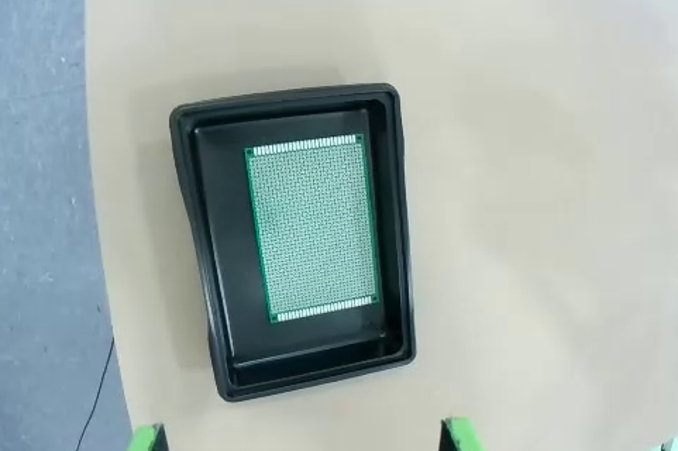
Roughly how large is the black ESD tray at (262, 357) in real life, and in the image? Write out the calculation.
Actual size: about 19.0 cm
Opposite edges: (281, 92), (320, 383)
Apparent size = sqrt((320 - 281)^2 + (383 - 92)^2) = 294 px
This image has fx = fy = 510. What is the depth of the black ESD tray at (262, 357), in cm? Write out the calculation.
Distance from the camera = focal length * actual size / apparent size = 510 * 19.0 / 294 = 33.0 cm
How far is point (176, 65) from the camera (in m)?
0.292
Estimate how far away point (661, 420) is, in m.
0.504
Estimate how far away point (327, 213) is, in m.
0.335
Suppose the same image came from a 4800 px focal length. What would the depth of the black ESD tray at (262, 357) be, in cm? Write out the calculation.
Distance from the camera = focal length * actual size / apparent size = 4800 * 19.0 / 294 = 310.2 cm
